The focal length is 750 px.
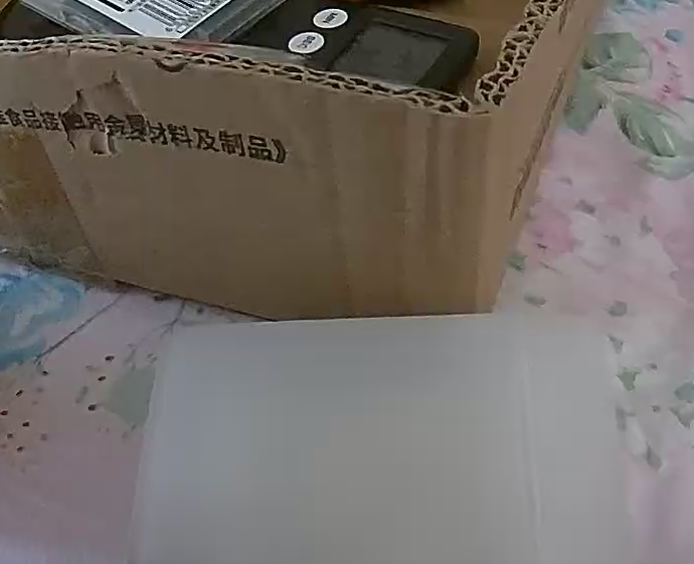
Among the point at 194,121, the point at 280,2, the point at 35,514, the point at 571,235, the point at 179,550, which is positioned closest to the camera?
the point at 179,550

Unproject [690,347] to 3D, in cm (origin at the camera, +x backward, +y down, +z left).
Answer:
(-17.3, 1.5, -8.6)

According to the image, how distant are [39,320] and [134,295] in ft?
0.094

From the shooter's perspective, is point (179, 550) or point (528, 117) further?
point (528, 117)

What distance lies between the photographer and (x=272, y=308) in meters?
0.174

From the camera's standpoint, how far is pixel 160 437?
0.125m

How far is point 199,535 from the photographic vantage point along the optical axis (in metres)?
0.110

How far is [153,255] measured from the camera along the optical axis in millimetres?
174

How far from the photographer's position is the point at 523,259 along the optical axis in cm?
19.4

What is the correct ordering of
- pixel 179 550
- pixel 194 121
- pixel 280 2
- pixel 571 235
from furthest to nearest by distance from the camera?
pixel 280 2 → pixel 571 235 → pixel 194 121 → pixel 179 550

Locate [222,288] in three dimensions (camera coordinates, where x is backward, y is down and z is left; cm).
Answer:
(-17.5, 0.1, 2.9)

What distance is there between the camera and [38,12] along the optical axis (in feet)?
0.778

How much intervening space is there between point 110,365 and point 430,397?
0.100 m

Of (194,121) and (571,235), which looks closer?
(194,121)

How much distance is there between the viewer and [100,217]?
169mm

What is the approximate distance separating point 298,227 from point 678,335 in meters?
0.100

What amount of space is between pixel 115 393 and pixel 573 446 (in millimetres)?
115

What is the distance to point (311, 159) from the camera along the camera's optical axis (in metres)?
0.132

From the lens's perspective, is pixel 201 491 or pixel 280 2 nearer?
pixel 201 491

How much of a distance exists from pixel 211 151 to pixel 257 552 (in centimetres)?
7.3

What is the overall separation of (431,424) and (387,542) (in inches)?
0.79

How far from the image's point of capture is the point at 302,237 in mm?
148

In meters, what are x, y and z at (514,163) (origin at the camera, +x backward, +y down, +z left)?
(-0.147, -0.024, -0.033)
